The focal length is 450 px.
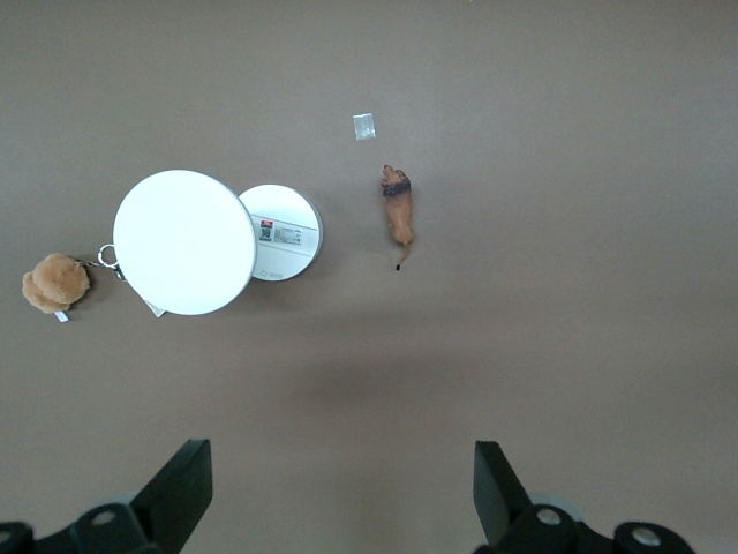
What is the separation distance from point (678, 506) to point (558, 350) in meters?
0.296

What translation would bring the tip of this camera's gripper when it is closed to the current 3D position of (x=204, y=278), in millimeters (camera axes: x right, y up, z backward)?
(-126, 65, -198)

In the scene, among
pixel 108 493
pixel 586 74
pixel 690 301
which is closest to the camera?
pixel 586 74

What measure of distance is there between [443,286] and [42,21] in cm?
58.8

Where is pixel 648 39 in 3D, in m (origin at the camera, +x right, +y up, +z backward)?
(0.330, 0.290, -0.530)

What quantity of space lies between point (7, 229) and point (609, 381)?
82.3 cm

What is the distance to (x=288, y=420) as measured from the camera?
24.30 inches

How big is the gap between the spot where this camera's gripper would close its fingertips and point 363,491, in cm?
52.5

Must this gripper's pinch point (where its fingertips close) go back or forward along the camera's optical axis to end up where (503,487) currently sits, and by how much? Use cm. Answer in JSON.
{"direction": "back", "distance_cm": 4.6}

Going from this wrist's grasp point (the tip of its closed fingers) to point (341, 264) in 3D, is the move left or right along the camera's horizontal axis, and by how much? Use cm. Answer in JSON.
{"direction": "left", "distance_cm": 3.0}

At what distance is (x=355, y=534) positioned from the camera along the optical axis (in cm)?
64.5

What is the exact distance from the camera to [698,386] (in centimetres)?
60.1

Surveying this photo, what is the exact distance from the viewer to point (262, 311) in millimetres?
593

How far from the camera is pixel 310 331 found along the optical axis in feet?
1.956

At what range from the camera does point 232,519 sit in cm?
64.4

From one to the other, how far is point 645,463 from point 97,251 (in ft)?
2.624

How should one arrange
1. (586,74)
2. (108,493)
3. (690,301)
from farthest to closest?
(108,493) > (690,301) > (586,74)

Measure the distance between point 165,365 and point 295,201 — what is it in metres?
0.291

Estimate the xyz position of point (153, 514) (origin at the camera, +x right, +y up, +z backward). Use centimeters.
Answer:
(-5.6, -6.0, -11.4)

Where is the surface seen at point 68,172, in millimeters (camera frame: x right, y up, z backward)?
(-389, 140, -566)

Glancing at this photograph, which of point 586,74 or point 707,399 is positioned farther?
point 707,399

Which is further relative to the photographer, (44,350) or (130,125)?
(44,350)

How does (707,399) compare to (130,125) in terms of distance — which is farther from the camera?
(707,399)

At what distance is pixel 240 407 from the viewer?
61.5 cm

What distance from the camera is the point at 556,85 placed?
0.540 metres

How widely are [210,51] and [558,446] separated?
0.688 metres

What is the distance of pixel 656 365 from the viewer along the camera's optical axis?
597mm
